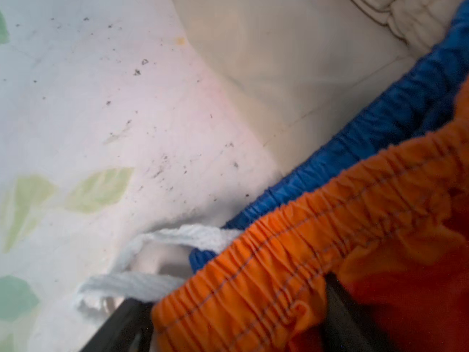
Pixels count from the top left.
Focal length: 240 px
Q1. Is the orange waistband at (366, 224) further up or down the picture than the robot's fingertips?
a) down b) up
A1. b) up

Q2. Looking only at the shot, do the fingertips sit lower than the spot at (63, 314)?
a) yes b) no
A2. b) no

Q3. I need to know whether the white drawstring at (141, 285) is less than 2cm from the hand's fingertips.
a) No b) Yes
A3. a) No

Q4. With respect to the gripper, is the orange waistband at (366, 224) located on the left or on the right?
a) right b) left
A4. a) right

